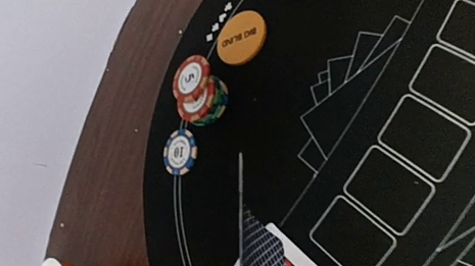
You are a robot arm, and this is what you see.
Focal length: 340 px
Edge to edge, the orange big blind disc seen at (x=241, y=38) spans 0.05 meters.
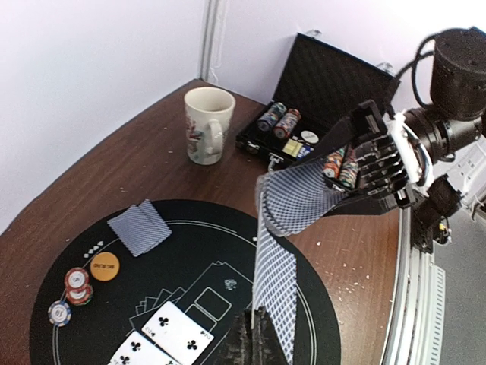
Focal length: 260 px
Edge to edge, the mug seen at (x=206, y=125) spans 0.08 meters.
